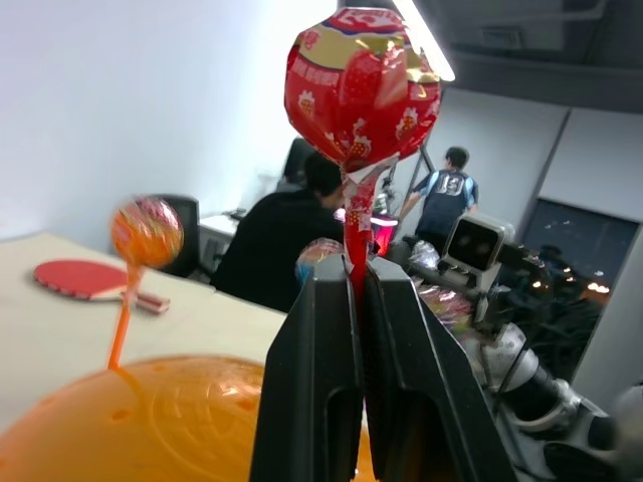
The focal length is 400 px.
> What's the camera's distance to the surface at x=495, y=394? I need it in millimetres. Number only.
364
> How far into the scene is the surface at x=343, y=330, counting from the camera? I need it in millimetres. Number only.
66
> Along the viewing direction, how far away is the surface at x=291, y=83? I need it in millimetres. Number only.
93
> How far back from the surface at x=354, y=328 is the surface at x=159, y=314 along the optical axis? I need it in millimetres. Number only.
536
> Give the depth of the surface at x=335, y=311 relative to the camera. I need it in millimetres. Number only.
70
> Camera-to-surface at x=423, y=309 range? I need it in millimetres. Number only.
72
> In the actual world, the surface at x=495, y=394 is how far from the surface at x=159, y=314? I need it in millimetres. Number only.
474
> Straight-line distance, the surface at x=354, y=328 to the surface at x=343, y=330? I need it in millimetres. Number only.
2
